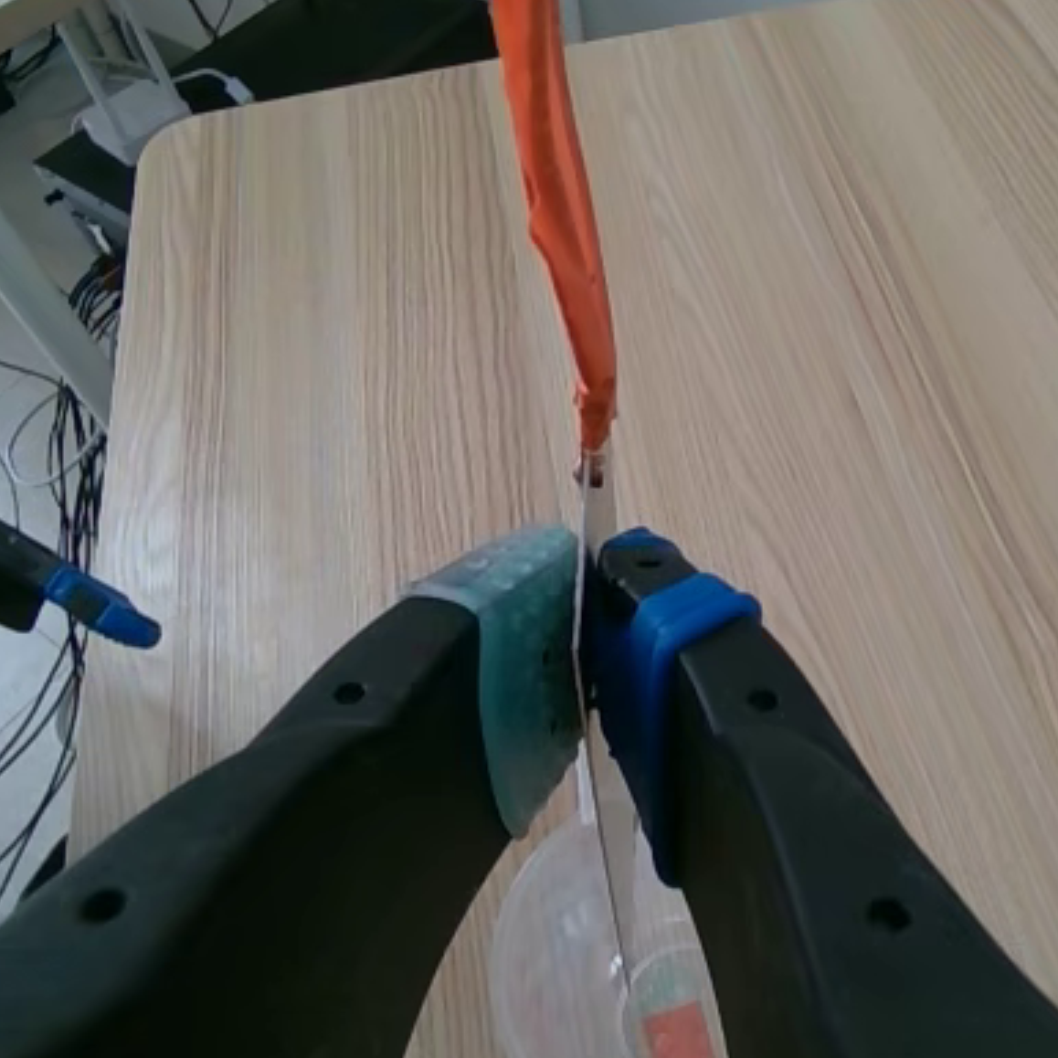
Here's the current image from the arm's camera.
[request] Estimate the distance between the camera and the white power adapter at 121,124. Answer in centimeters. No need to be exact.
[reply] It's about 105 cm away.
